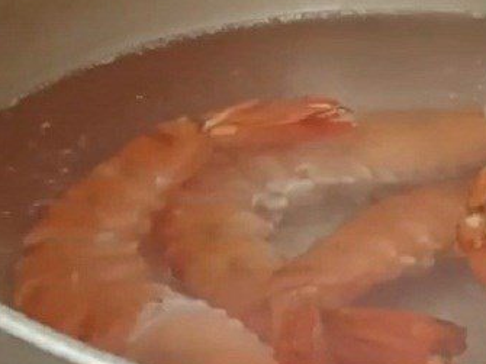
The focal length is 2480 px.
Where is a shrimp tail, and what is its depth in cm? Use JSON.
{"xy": [276, 122], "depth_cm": 49.6}
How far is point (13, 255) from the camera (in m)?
0.46
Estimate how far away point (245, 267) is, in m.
0.46
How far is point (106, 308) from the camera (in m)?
0.43
